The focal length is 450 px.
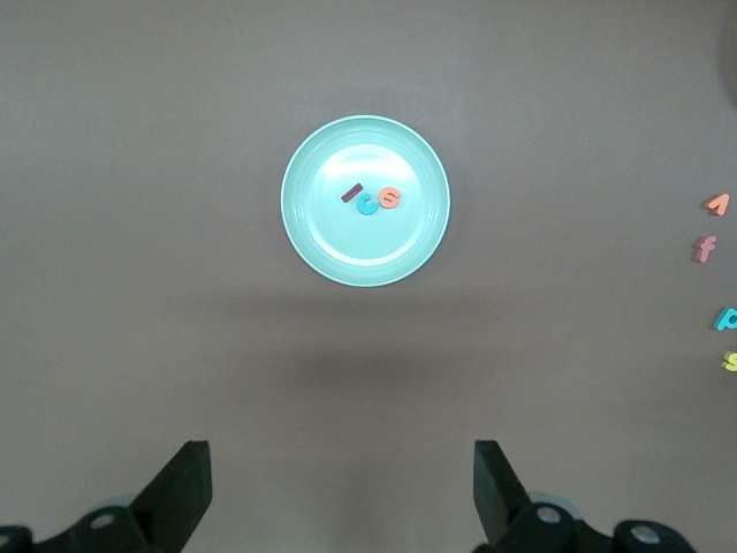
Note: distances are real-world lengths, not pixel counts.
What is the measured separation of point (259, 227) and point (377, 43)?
0.838 ft

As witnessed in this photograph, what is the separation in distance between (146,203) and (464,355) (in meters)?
0.439

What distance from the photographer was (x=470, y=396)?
586 millimetres

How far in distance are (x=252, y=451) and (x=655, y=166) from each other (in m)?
0.627

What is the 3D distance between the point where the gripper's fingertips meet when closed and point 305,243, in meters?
0.388

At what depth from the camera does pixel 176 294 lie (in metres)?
0.560

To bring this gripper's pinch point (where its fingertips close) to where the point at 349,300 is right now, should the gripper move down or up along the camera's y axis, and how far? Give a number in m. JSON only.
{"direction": "up", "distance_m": 0.039}

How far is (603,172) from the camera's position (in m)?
0.538

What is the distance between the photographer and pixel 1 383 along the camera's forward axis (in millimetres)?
578

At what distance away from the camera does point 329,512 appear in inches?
24.16

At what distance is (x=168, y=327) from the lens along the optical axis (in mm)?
567

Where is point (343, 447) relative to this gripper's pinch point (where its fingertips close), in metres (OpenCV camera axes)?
(-0.028, 0.160, 0.433)

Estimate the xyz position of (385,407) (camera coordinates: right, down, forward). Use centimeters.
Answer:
(1.7, 16.5, 58.7)

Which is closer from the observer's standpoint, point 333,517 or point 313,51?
point 313,51

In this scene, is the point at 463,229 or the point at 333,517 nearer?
the point at 463,229

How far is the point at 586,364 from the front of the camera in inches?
22.83

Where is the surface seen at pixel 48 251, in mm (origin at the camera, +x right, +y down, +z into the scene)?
(-401, -37, 549)

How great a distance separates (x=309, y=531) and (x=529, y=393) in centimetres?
35.9

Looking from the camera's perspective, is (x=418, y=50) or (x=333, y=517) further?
(x=333, y=517)

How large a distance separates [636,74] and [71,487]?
895mm

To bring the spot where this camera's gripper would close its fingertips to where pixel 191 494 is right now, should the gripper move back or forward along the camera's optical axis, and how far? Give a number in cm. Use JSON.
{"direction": "back", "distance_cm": 3.0}

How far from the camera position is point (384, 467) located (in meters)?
0.602

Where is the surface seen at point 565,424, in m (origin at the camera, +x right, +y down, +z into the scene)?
(0.259, 0.192, 0.594)

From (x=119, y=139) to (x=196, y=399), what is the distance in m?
0.335

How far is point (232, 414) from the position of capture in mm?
588
